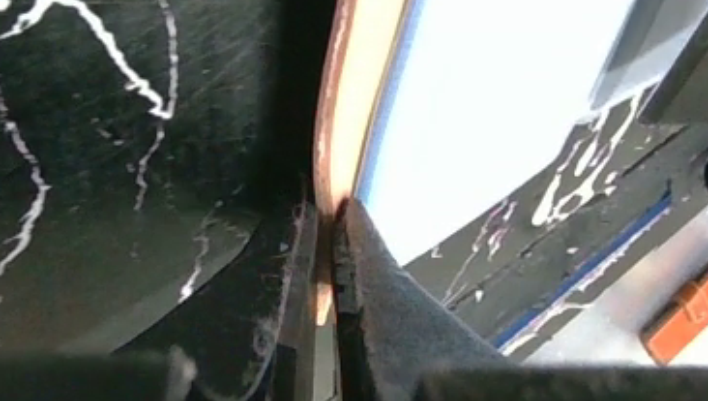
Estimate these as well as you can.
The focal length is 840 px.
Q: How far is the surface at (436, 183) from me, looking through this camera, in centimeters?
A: 15.5 centimeters.
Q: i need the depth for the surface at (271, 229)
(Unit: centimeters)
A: 12.1 centimeters.
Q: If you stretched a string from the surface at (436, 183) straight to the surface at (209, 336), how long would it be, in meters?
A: 0.079 meters.
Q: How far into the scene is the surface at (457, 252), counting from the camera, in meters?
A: 0.239 meters.
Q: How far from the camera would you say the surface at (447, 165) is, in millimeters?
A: 153 millimeters.
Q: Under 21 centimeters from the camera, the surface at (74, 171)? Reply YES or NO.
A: YES.
